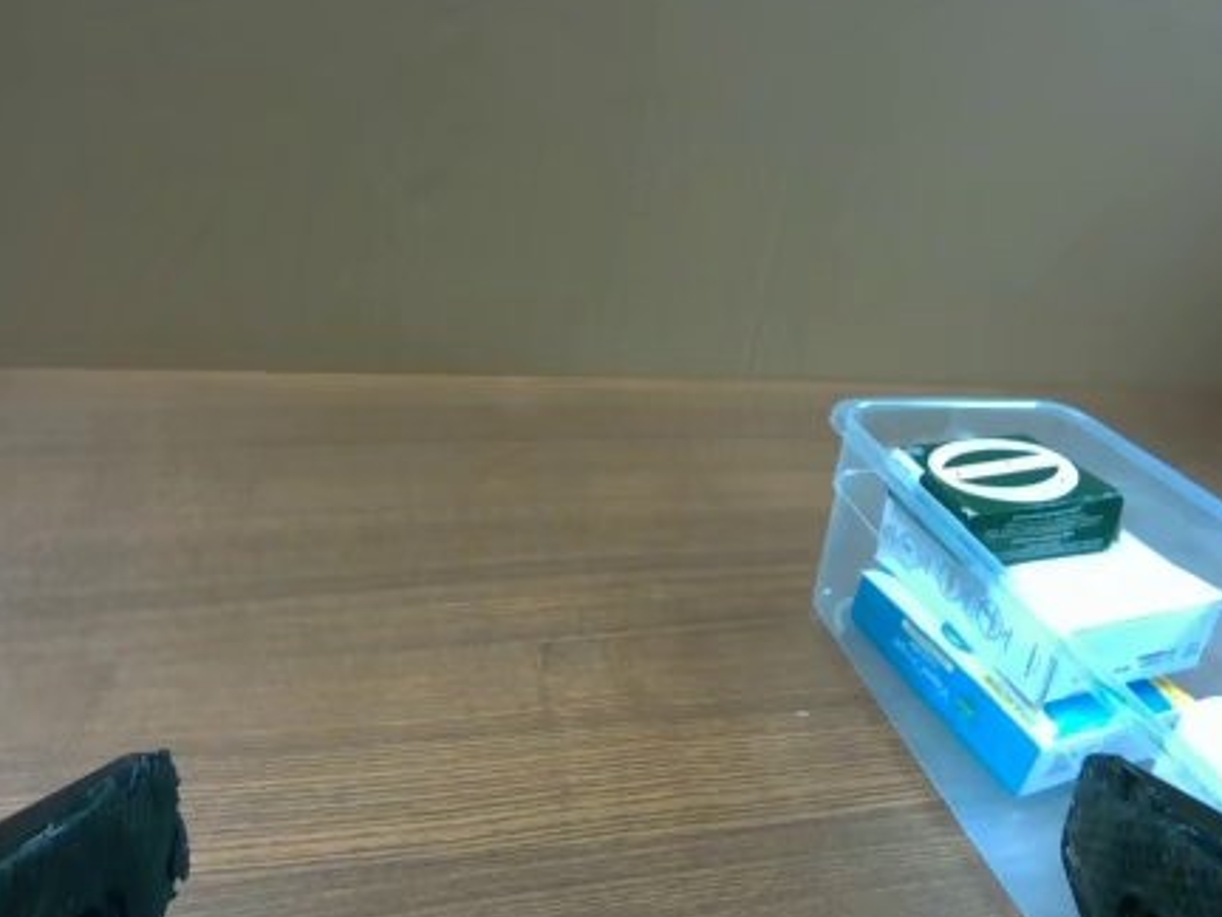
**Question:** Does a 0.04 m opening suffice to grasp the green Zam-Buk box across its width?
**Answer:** no

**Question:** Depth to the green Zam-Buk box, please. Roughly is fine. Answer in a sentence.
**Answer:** The distance between the lens and the green Zam-Buk box is 0.34 m.

